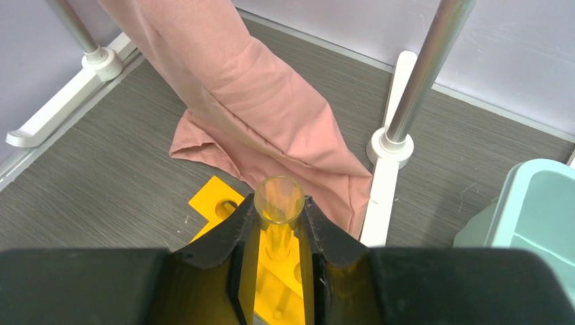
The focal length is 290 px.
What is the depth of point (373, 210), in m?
0.353
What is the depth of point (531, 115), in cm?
44.6
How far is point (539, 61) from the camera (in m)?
0.388
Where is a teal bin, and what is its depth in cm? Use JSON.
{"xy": [525, 221], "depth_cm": 29.8}
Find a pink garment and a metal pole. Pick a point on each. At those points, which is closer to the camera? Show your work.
Pink garment: at (258, 130), depth ≈ 22.3 cm
Metal pole: at (418, 84), depth ≈ 28.6 cm
Depths: 22.3 < 28.6
Closer to the camera: pink garment
